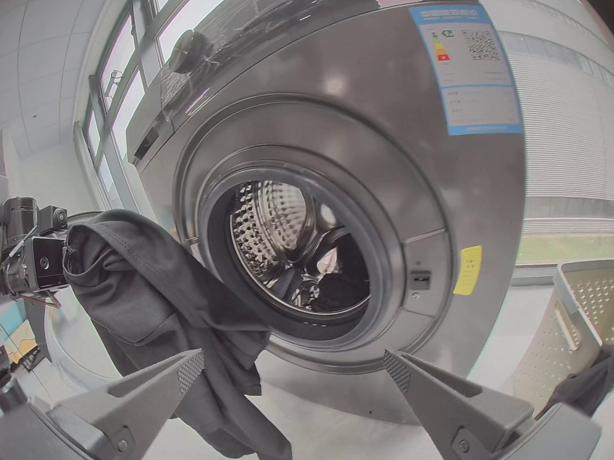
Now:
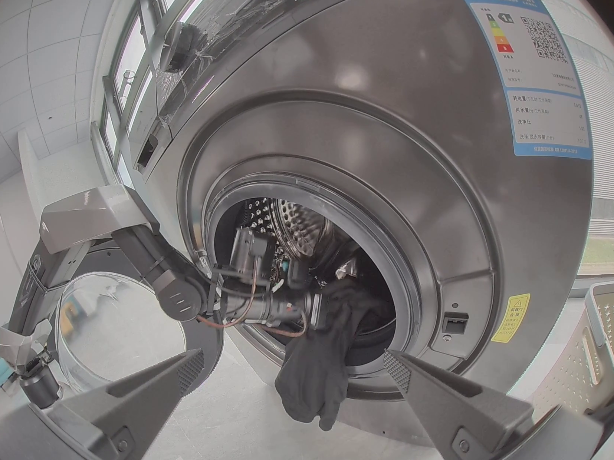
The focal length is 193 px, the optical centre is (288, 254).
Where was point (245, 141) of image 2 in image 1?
[243, 133]
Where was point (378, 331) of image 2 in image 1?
[358, 307]
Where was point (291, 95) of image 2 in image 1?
[284, 98]
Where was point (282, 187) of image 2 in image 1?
[272, 170]
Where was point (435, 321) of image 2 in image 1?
[404, 280]
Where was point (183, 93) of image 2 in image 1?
[189, 92]
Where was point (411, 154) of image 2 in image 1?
[375, 142]
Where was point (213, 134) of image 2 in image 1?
[214, 128]
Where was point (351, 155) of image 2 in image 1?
[330, 144]
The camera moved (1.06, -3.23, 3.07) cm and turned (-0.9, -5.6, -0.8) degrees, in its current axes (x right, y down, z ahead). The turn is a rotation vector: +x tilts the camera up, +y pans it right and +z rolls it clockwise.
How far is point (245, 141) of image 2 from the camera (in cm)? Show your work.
In image 1: (243, 133)
Lens distortion: too large to triangulate
Depth by eye: about 16.2 cm
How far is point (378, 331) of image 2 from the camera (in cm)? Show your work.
In image 1: (358, 307)
Lens distortion: too large to triangulate
Depth by eye: about 29.0 cm
